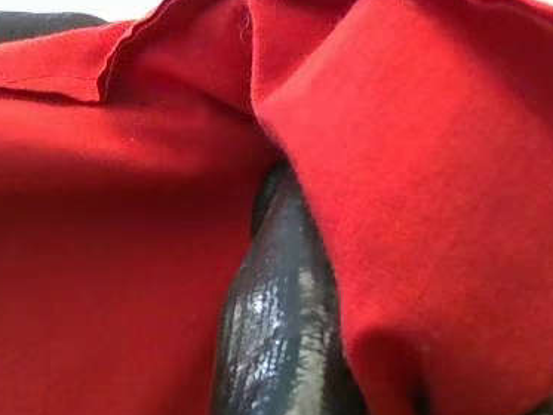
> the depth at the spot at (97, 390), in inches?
That's 3.9 inches.
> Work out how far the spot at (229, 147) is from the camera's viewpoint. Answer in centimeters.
It's about 8.8 centimeters away.
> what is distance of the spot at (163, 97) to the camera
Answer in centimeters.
That's 8.6 centimeters.
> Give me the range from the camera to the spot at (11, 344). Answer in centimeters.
I'd estimate 10.1 centimeters.
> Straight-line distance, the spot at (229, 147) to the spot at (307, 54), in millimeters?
They're about 21 millimeters apart.
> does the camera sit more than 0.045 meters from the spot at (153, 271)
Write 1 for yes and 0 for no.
1
